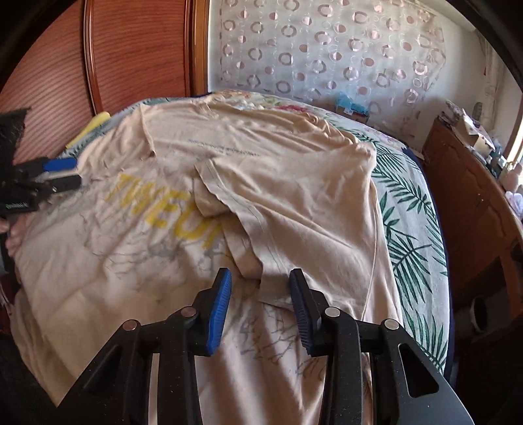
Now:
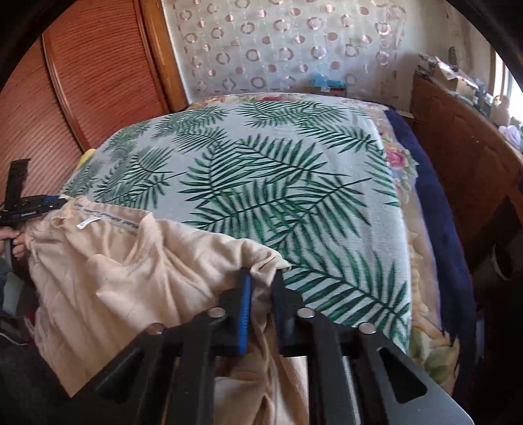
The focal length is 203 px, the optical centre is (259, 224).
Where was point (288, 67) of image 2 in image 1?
[317, 80]
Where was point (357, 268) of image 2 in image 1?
[422, 330]
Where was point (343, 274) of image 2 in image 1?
[415, 335]
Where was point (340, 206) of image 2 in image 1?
[412, 271]
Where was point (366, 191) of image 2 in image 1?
[428, 258]
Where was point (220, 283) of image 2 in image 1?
hidden
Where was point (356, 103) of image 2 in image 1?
[378, 135]
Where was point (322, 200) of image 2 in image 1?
[402, 263]
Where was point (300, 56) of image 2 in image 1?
[332, 73]
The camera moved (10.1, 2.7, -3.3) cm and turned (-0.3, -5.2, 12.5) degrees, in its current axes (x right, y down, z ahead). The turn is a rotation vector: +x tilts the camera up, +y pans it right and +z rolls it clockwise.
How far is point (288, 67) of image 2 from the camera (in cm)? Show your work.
Same point in image 1: (317, 80)
Lens distortion: too large to triangulate
Depth by eye ≈ 150.1 cm
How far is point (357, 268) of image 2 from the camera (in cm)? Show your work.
Same point in image 1: (422, 330)
Lens distortion: too large to triangulate
Depth by eye ≈ 13.8 cm
